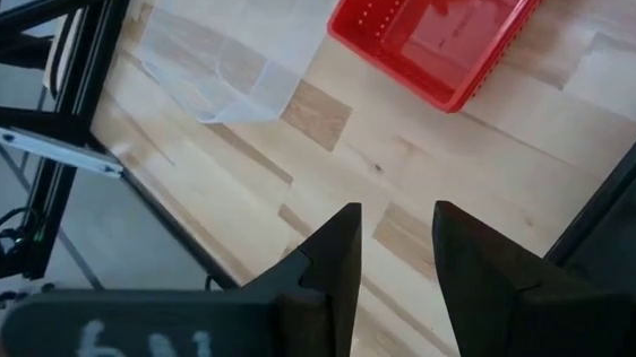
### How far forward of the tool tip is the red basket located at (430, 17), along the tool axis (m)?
0.233 meters

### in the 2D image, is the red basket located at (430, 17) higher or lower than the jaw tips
Higher

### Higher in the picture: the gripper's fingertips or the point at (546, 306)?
The gripper's fingertips

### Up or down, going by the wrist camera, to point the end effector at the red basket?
Up

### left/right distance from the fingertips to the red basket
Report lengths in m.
Right 0.050 meters

